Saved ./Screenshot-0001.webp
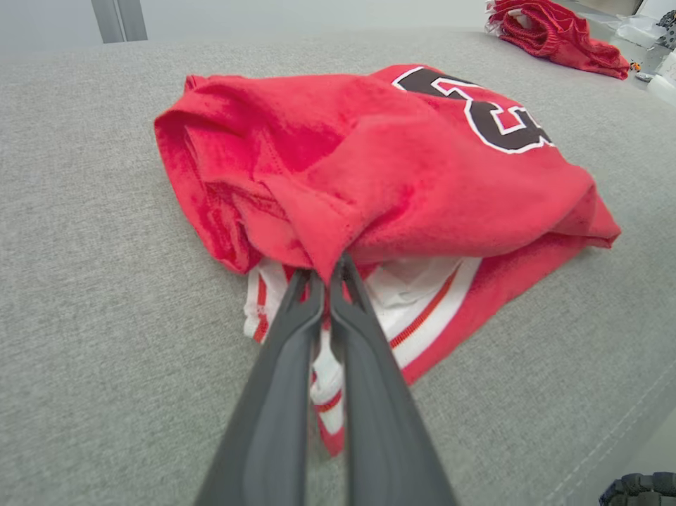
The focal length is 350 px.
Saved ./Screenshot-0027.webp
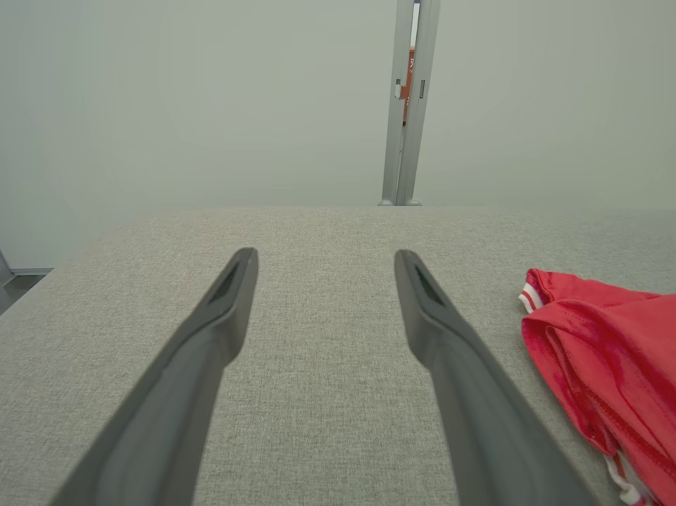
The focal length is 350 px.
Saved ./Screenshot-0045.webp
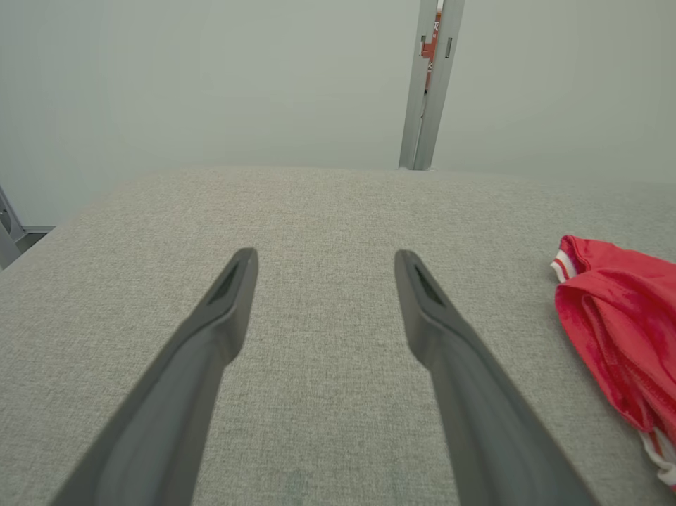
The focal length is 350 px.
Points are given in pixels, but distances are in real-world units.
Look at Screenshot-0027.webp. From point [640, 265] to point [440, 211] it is 211 mm.
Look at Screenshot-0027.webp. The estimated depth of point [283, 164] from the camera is 752 mm.
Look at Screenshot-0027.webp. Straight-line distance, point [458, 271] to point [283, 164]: 528 mm.
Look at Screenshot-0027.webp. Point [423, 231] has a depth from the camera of 403 mm.
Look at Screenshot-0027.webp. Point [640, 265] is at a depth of 351 mm.
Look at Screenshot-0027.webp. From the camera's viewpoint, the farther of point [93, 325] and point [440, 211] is point [440, 211].
